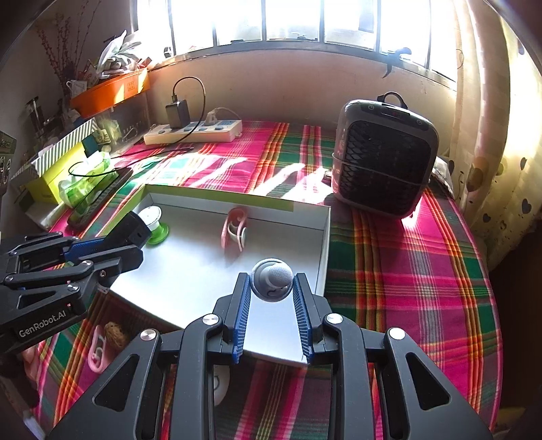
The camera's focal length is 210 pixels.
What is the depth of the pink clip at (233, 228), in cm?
22.0
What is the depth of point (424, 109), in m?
0.352
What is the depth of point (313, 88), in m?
0.416
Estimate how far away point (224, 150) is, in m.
0.369
